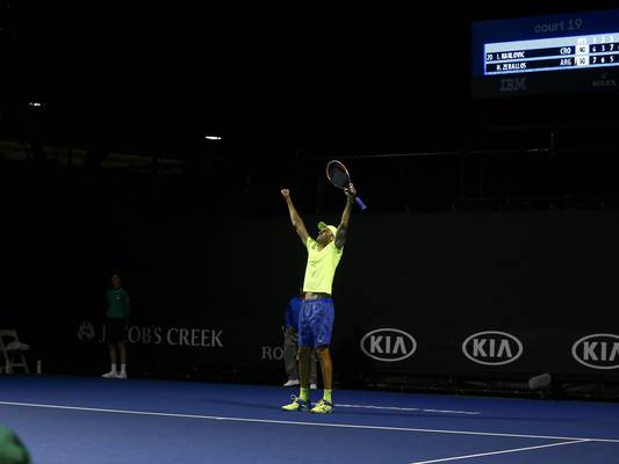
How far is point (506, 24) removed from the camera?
828 inches

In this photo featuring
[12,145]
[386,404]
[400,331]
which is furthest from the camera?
[12,145]

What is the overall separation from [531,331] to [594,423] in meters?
4.47

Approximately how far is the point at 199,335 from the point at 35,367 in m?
3.71

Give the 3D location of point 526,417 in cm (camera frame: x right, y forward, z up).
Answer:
(260, 1432, -222)

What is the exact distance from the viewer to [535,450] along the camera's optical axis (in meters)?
10.3

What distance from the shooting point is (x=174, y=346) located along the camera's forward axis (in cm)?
2073

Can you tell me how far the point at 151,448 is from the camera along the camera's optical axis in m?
10.1

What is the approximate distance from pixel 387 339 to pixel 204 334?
3381mm

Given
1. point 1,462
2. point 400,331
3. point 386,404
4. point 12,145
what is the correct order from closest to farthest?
1. point 1,462
2. point 386,404
3. point 400,331
4. point 12,145

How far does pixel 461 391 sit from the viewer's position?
1843 cm

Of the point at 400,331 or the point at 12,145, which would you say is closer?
the point at 400,331

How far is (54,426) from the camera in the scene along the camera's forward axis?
11.9m

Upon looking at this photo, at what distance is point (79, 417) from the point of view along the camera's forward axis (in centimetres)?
1301

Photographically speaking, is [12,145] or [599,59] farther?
[12,145]

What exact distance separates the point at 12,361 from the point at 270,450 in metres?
13.5

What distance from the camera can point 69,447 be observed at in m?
10.1

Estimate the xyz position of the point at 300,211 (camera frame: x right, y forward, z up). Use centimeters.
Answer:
(-16, 2011, 34)

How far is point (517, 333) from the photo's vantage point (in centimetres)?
1799

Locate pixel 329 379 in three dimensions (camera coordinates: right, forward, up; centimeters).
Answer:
(22, 1344, -166)

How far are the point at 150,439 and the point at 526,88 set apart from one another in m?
12.0

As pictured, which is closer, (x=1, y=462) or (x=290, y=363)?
(x=1, y=462)

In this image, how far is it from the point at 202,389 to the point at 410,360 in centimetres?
325
